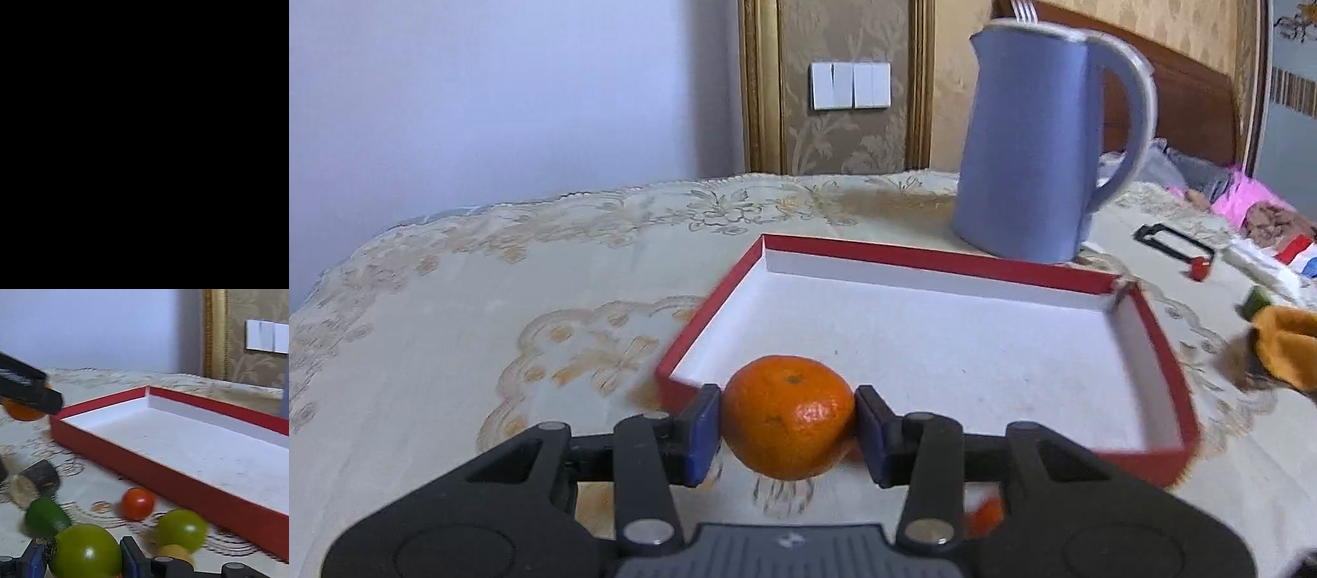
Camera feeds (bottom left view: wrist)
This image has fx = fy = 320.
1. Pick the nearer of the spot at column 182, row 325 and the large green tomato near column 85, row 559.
The large green tomato near column 85, row 559
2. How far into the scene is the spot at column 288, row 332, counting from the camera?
35.6 inches
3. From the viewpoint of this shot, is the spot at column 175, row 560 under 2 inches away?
No
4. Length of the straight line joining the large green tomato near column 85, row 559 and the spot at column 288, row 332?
38.8 inches
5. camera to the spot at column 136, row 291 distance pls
39.8 inches
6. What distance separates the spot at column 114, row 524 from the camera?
9.8 inches
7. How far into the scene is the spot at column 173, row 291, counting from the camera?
39.4 inches
